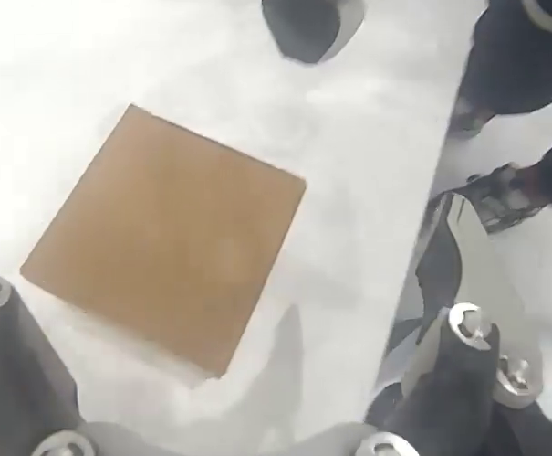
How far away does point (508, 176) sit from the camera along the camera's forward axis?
37.53 inches

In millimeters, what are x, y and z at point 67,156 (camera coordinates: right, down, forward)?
(-125, -42, 248)

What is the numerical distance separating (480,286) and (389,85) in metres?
0.24

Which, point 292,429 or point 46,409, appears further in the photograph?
point 292,429

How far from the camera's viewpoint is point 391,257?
267 millimetres

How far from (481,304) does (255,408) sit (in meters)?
0.16

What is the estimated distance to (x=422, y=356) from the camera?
88 mm

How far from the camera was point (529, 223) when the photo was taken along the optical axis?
109.7 centimetres

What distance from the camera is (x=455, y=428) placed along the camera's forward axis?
0.238 ft

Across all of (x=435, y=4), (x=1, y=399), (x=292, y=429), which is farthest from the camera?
(x=435, y=4)

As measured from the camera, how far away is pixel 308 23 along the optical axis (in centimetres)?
20.7

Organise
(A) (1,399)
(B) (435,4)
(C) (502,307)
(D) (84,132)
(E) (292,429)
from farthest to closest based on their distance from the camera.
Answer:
(B) (435,4) → (D) (84,132) → (E) (292,429) → (C) (502,307) → (A) (1,399)

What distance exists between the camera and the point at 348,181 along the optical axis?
0.912ft

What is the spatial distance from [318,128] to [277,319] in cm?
12.5

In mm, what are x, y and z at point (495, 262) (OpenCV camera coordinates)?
(51, 8, 107)

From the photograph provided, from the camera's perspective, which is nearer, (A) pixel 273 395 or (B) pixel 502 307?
(B) pixel 502 307

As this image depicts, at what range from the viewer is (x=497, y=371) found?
0.292 feet

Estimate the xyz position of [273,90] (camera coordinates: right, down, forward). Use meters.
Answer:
(-0.002, -0.093, 0.290)

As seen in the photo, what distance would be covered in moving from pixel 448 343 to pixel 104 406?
181 millimetres

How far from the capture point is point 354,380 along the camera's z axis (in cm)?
24.0

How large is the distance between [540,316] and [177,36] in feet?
3.39
